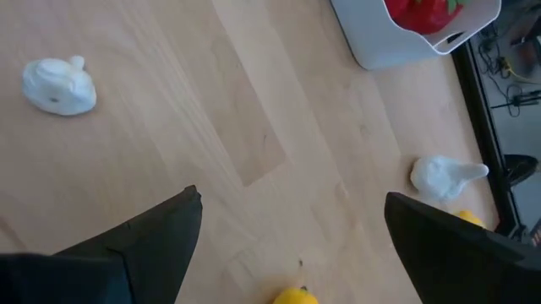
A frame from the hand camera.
end effector lateral offset to the lone garlic bulb @ <58, 87> (centimeters): left: 12.8
in-hand camera vertical offset from the gripper's centerline to the lone garlic bulb @ <58, 87> (centimeters): up: 3.8
